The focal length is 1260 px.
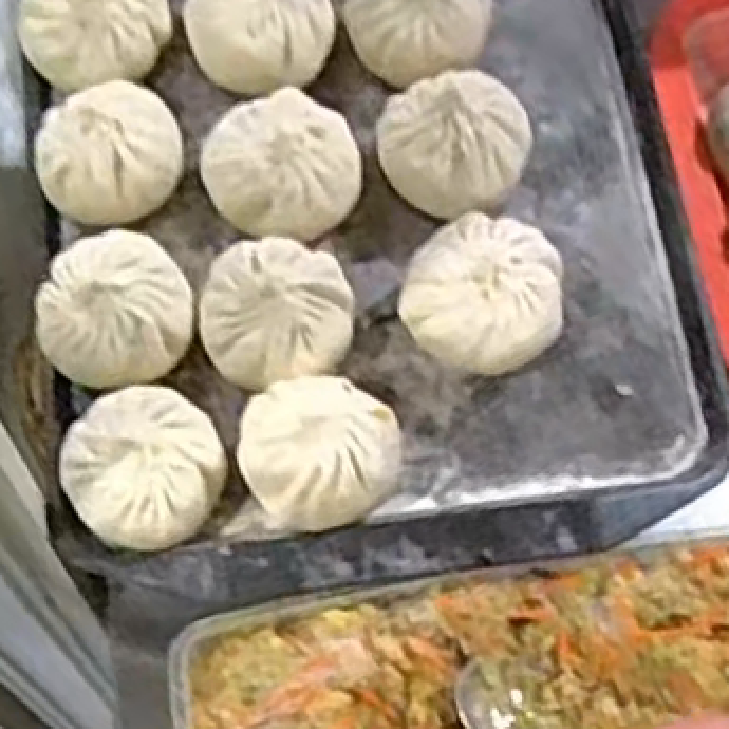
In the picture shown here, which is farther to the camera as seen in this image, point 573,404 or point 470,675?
point 573,404

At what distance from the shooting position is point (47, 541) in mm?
541

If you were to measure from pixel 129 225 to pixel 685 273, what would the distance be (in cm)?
25.2

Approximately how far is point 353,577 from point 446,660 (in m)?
0.051

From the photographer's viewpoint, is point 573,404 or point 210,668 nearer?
point 210,668

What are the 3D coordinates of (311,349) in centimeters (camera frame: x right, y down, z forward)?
(-2.3, -0.6, 54.3)

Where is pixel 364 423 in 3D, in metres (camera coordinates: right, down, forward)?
(0.000, 0.024, 0.518)

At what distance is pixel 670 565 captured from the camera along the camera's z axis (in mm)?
525

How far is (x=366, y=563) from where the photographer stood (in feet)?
1.691

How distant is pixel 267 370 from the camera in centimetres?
54.0

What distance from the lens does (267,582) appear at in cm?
51.4

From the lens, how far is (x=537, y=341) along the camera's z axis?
54.7cm

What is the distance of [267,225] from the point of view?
57.1cm

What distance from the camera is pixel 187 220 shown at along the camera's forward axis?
603 millimetres

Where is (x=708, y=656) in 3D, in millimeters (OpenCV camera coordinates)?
(135, 114, 493)

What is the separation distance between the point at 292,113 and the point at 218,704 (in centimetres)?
26.2

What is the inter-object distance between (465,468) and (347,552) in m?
0.073

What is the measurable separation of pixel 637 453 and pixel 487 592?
0.320 ft

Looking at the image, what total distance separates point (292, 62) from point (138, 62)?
0.072 meters

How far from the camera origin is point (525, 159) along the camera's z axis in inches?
23.20

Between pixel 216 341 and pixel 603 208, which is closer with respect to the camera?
pixel 216 341
